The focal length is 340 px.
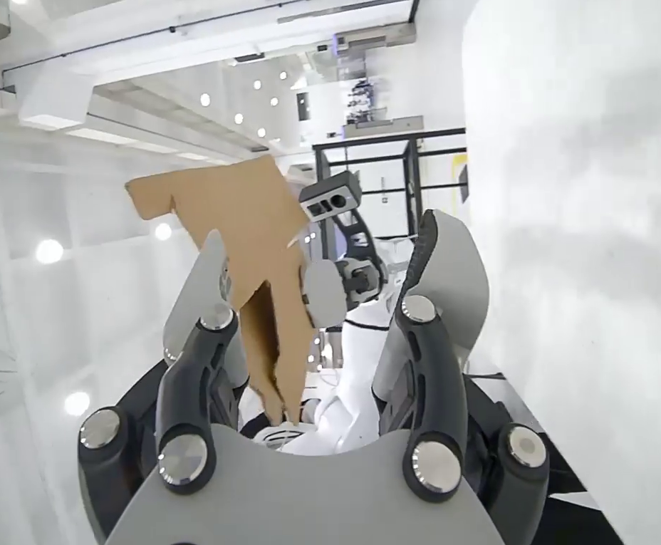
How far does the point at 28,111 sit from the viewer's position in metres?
2.845

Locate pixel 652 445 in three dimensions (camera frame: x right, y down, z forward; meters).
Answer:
(0.239, 0.131, 0.258)

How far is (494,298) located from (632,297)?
331 millimetres

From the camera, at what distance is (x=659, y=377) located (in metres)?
0.243

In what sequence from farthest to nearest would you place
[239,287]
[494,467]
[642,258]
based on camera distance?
[642,258] > [239,287] > [494,467]

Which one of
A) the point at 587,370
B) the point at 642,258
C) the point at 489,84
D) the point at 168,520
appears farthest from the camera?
the point at 489,84

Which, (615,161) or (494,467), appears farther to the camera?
(615,161)

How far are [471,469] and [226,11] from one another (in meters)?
4.389

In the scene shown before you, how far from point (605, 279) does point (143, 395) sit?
35.1 cm

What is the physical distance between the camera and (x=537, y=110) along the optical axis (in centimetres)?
36.4

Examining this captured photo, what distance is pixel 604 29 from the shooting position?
0.232 meters

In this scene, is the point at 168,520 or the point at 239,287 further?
the point at 239,287

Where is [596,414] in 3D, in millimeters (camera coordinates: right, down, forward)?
(248, 134, 331)

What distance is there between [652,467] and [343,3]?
4.379 meters

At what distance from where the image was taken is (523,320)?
1.594 feet

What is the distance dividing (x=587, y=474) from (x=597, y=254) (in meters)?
0.225

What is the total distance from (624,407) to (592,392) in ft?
0.152

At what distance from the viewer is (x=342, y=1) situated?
334.2 centimetres

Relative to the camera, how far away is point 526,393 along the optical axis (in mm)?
500

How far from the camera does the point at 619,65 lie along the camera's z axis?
0.747 ft

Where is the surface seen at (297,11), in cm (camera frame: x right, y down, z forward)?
(-39.7, -283.8, 333.3)

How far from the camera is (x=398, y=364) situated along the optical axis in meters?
0.091

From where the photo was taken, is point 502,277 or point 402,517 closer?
point 402,517
